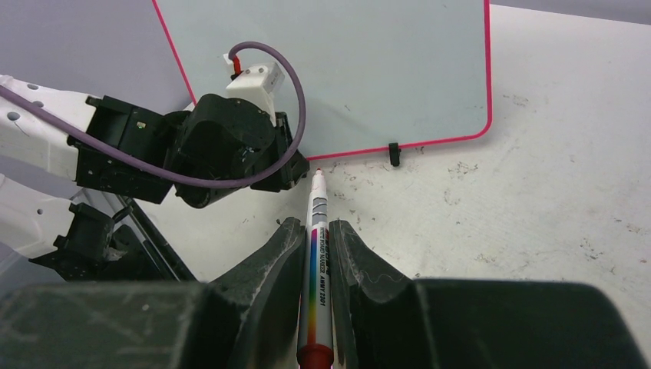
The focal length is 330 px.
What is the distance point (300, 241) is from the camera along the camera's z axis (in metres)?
0.116

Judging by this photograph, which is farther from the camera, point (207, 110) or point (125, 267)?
point (125, 267)

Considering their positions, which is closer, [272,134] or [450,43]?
[272,134]

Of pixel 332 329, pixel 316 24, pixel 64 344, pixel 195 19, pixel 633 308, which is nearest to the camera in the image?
pixel 64 344

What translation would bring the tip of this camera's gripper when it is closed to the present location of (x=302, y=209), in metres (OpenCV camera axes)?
(-0.027, 0.019, 0.346)

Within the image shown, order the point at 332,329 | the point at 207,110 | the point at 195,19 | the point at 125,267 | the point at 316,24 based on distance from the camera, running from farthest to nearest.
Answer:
the point at 125,267 → the point at 195,19 → the point at 316,24 → the point at 207,110 → the point at 332,329

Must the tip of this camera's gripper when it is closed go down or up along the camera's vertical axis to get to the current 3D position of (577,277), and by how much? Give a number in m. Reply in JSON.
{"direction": "down", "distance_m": 0.077}

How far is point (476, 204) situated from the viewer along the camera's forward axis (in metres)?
0.415

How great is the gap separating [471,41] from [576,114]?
18.7cm

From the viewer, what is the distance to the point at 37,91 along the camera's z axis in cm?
27.1

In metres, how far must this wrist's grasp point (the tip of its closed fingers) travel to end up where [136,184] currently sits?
0.230

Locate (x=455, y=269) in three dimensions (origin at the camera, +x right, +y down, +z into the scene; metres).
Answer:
(0.152, 0.098, 0.380)

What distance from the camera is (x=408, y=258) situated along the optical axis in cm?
40.5

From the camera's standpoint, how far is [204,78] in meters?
0.487

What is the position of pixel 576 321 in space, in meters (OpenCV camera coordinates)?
(0.023, 0.013, 0.030)

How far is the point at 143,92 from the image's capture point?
68.9cm

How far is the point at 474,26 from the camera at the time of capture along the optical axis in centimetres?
37.9

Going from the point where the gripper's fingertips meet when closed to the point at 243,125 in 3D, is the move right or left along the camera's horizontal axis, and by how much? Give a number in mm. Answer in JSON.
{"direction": "left", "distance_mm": 68}

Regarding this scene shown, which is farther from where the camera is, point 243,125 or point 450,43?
point 450,43

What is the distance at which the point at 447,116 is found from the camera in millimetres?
440

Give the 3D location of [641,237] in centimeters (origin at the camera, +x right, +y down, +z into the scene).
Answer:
(32.9, 5.6, 33.9)

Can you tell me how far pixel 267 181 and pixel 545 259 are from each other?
0.329m

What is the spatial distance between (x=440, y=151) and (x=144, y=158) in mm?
373

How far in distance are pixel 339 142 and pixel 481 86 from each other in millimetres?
200

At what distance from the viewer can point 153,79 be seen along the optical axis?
69.2 centimetres

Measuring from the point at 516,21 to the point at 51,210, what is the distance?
0.754m

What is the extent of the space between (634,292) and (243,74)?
46.3cm
